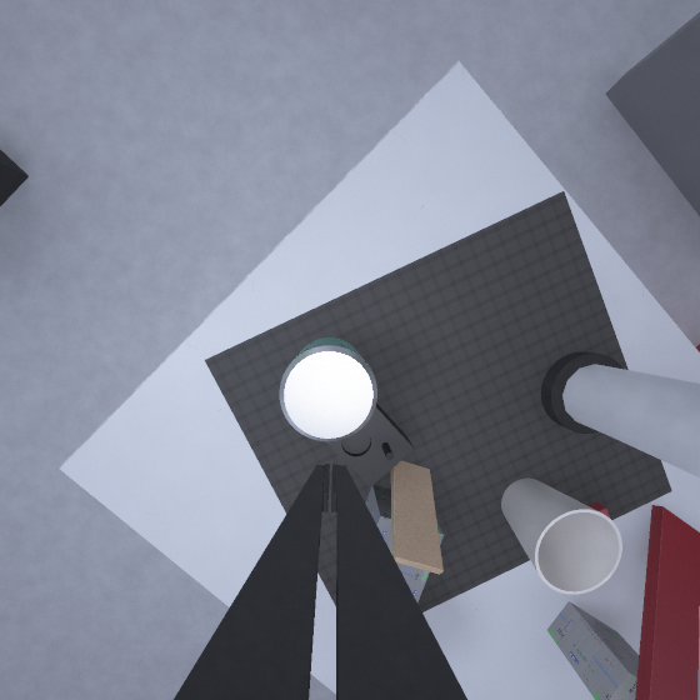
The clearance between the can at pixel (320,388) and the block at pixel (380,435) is 0.7 cm.
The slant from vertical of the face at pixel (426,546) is 28°.
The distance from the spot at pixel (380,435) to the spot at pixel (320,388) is 11.2 cm.
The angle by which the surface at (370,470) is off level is 0°.
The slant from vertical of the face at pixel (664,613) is 63°.
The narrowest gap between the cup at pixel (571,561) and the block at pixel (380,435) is 13.1 cm.
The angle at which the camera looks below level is 83°.
